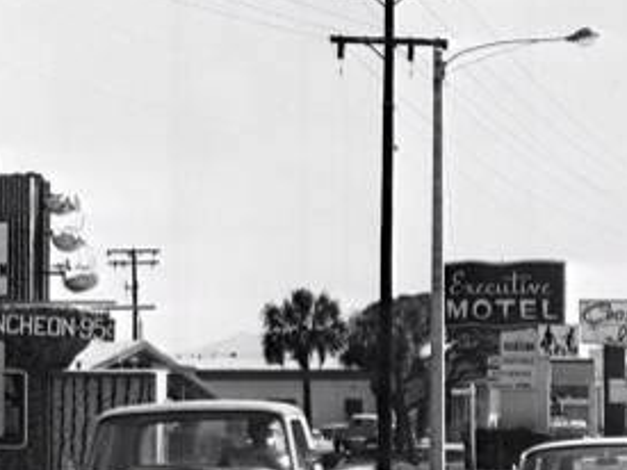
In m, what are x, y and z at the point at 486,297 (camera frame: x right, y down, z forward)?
(5.38, 1.94, 70.42)

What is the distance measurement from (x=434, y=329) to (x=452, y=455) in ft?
95.5

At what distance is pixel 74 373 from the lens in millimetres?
45243

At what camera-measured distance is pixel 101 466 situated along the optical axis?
17.6 metres

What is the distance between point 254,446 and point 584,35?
26707 millimetres

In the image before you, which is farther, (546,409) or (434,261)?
(546,409)

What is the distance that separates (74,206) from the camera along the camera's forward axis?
4964 centimetres

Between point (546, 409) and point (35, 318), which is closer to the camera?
point (35, 318)

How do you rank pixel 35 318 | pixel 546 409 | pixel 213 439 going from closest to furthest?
pixel 213 439, pixel 35 318, pixel 546 409

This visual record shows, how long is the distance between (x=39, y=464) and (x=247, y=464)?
27897 mm

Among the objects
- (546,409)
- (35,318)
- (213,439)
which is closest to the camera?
(213,439)

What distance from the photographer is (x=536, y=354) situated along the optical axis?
56.2 m

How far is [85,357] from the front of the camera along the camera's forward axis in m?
55.3

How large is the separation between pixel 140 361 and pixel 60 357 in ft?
51.5

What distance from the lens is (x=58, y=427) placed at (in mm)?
44992

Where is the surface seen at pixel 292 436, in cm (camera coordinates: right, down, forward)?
(-16, 158, 1773)

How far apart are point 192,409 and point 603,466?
138 inches

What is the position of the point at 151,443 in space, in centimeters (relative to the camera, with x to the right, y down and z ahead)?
(-126, 162, 1763)

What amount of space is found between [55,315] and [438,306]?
758cm

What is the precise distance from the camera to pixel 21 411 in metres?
44.8

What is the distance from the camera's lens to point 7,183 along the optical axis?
156ft

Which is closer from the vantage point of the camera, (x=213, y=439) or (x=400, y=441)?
(x=213, y=439)

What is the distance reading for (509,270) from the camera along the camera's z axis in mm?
70249
